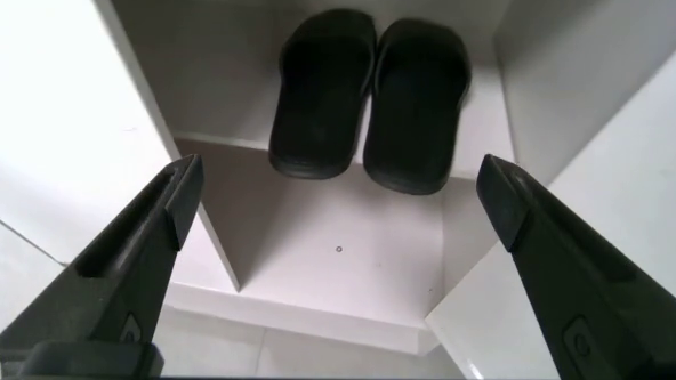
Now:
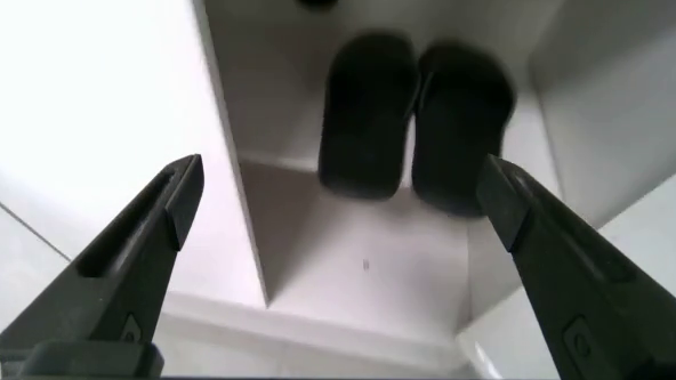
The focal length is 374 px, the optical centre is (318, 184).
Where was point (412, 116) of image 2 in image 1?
[369, 94]
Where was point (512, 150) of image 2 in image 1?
[472, 127]
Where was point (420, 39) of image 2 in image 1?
[384, 17]
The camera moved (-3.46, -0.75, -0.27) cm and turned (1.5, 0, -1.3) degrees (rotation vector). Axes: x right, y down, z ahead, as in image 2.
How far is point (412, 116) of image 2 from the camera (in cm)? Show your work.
In image 1: (369, 94)
Lens distortion: small
Without the rotation = (369, 94) rotated by (-1.5, 0, 1.3) degrees = (371, 105)
Disparity in x = 371 - 412 = -41 px
Pixels from centre = 371 - 318 = 53 px
Depth = (focal length * move right - pixels from centre * move ahead) / disparity = (374 * (-3.46) - 53 * (-0.27)) / (-41) = (-1294.04 - (-14.31)) / (-41) = -1279.73 / (-41) = 31.2 cm
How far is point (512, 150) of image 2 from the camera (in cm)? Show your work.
In image 1: (472, 127)
Lens distortion: small
Without the rotation = (472, 127) rotated by (-1.5, 0, 1.3) degrees = (473, 140)
Disparity in x = 473 - 512 = -39 px
Pixels from centre = 473 - 318 = 155 px
Depth = (focal length * move right - pixels from centre * move ahead) / disparity = (374 * (-3.46) - 155 * (-0.27)) / (-39) = (-1294.04 - (-41.85)) / (-39) = -1252.19 / (-39) = 32.1 cm
